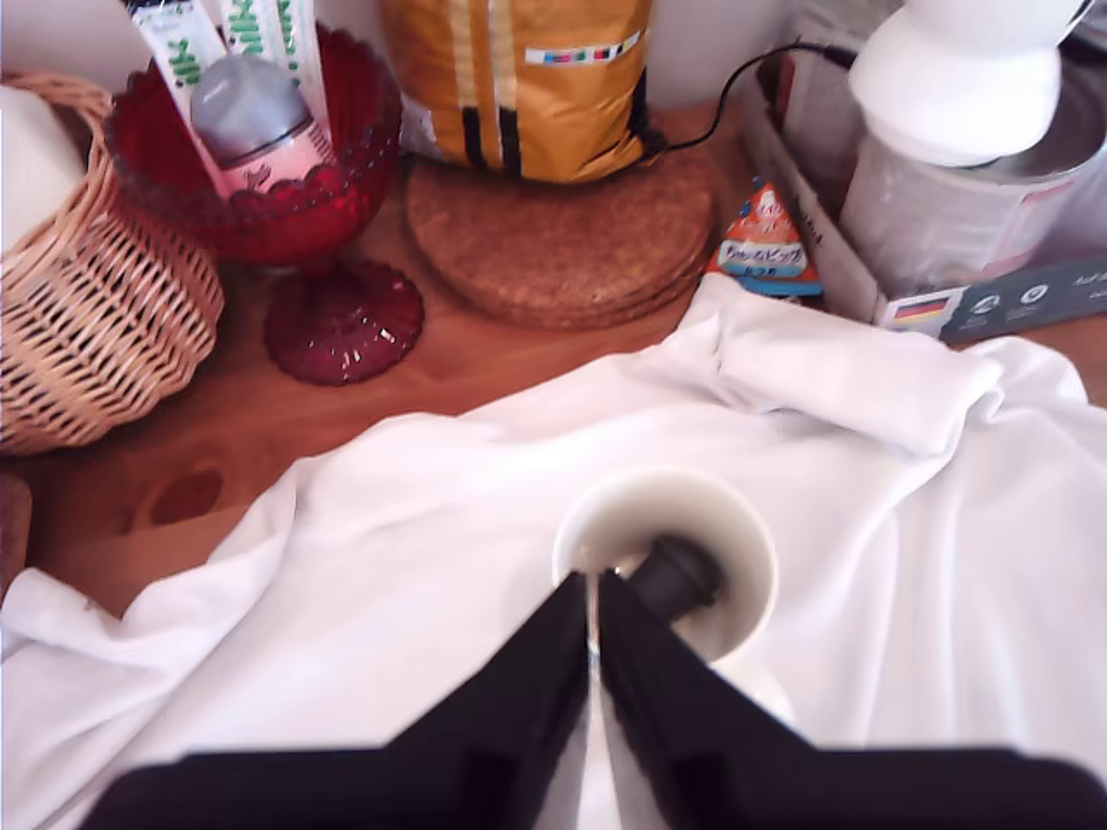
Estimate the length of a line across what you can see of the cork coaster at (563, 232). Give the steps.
True span ~ 16.8 cm
Edge pixels: (418, 249), (705, 240)
Span in pixels = sqrt((705 - 418)**2 + (249 - 240)**2) = 287 px
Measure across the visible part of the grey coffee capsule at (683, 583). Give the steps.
True span ~ 3.2 cm
Edge pixels: (648, 557), (710, 603)
Span in pixels = sqrt((710 - 648)**2 + (603 - 557)**2) = 77 px
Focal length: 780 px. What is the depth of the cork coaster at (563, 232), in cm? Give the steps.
Distance from the camera = focal length * true span / span in pixels = 780 * 16.8 / 287 = 45.7 cm
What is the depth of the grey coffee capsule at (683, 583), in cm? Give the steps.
Distance from the camera = focal length * true span / span in pixels = 780 * 3.2 / 77 = 32.4 cm
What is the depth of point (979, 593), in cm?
35.0
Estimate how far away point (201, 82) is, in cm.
32.0
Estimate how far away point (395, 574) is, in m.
0.368
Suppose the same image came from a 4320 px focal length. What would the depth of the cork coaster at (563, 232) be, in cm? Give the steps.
Distance from the camera = focal length * true span / span in pixels = 4320 * 16.8 / 287 = 252.9 cm
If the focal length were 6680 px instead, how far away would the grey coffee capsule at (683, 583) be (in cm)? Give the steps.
Distance from the camera = focal length * true span / span in pixels = 6680 * 3.2 / 77 = 277.6 cm
